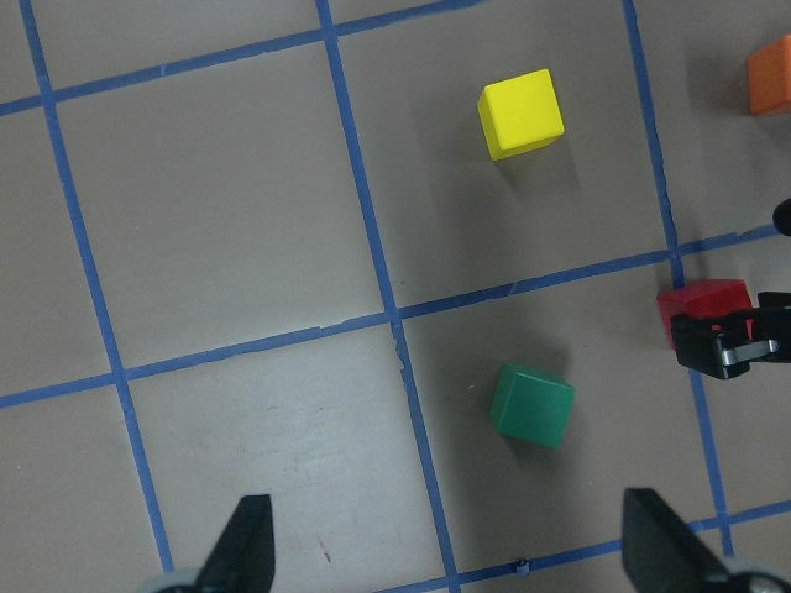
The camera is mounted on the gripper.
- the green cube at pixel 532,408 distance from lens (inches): 17.3
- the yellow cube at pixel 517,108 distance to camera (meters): 0.425
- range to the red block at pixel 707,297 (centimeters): 43.4
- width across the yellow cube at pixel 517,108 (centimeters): 5.8
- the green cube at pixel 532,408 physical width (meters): 0.060
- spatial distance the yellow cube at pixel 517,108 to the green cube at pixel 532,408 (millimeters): 227
